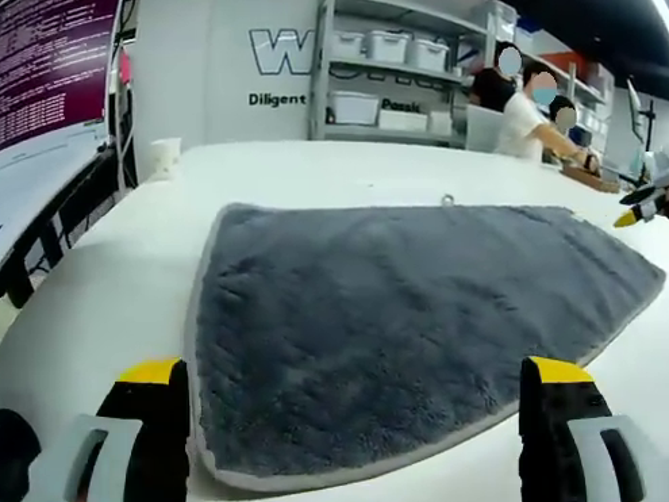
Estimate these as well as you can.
**Can you tell if the spot at <479, 420> is closer to the camera than the spot at <322, 127>? (yes/no)**
yes

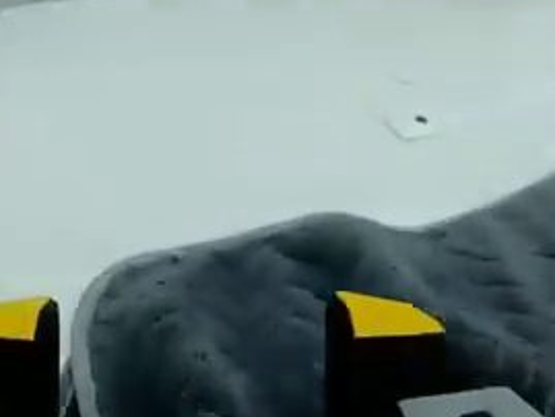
**Can you tell if the spot at <543, 193> is closer to the camera than the spot at <209, 106>? (yes/no)**
yes

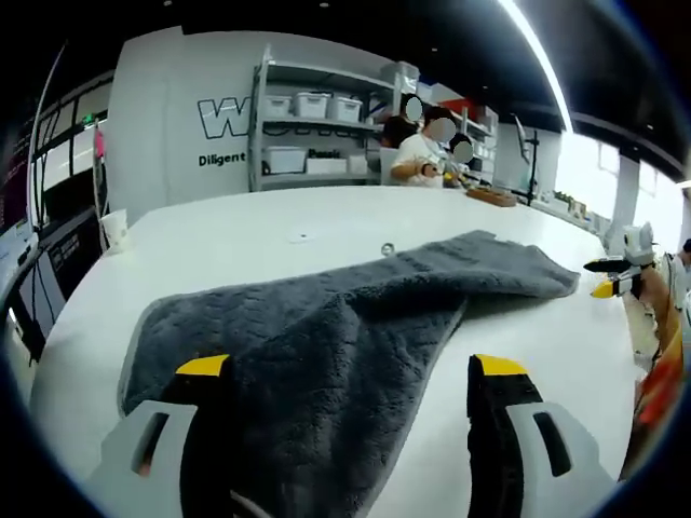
**Can you tell if the spot at <293, 145> is closer to the camera than the spot at <160, 296>? (yes/no)**
no

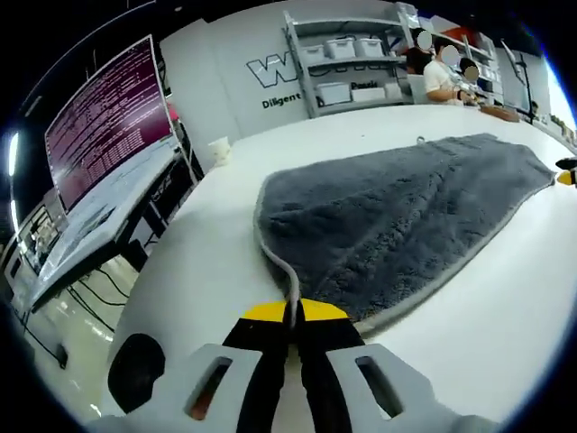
**Can you tell if the spot at <197, 124> is closer to the camera than the spot at <390, 231>? (yes/no)**
no

